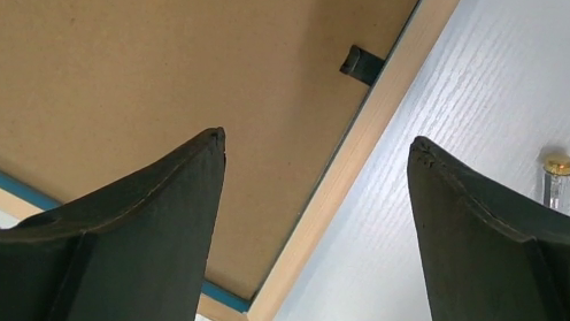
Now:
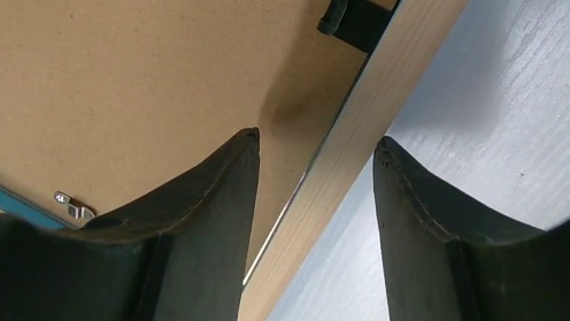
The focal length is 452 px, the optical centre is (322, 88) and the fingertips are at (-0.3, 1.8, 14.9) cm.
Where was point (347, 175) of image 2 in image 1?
[355, 167]
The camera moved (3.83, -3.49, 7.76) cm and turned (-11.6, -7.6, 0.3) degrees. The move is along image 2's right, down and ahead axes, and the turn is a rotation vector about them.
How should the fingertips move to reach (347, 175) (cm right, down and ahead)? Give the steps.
Match in image 1: (355, 167)
Lens distortion: small
Corrected for the turn = (355, 167) rotated by (11.6, 7.6, -0.3) degrees = (416, 75)
Parallax in y = 75 - 175 = -100 px
Pixels from centre = 75 - 88 = -13 px
Depth = (focal length · move down - pixels from centre · move ahead) / parallax = (452 · (-3.49) - (-13) · 7.76) / (-100) = (-1577.48 - (-100.88)) / (-100) = -1476.6 / (-100) = 14.8 cm
Right of the camera = (x - centre x) · depth / focal length = (347 - 322) · 14.8 / 452 = 0.8 cm
Down from the camera = (y - centre y) · depth / focal length = (175 - 88) · 14.8 / 452 = 2.8 cm
From the fingertips = (right, down, depth) - fingertips = (0.8, 2.8, 14.8) - (-0.3, 1.8, 14.9) = (1.1, 1.0, -0.1) cm
Between the fingers? yes
